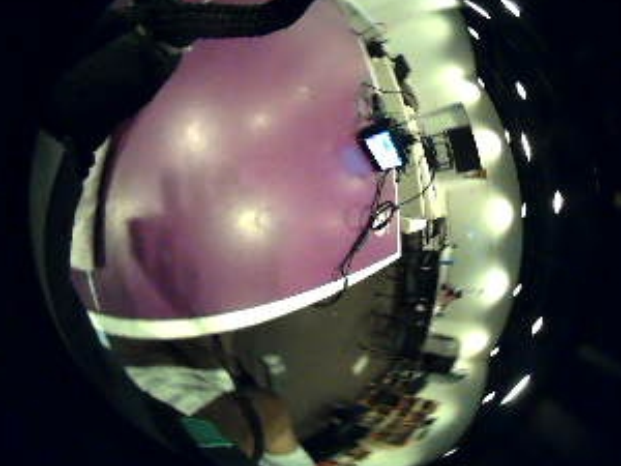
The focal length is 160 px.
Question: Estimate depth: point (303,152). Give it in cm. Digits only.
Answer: 31.7

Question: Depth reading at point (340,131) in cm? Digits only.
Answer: 40.5

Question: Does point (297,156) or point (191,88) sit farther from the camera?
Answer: point (297,156)

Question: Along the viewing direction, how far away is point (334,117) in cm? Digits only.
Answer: 39.1

